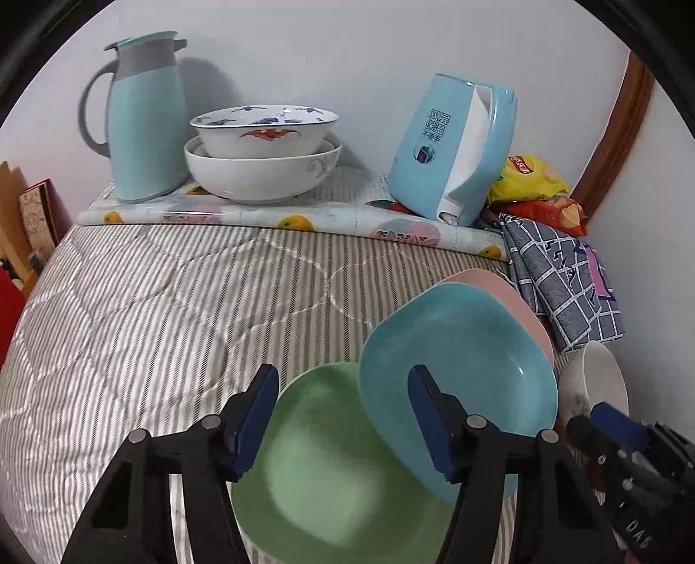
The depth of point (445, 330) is 0.18 meters.
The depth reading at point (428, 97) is 0.25 meters.
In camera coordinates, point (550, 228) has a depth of 0.29 meters.
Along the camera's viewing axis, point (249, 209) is 0.26 meters out.
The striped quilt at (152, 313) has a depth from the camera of 0.19 meters.
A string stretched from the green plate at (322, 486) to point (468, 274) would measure 0.23 meters.
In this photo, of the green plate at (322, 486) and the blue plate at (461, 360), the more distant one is the blue plate.
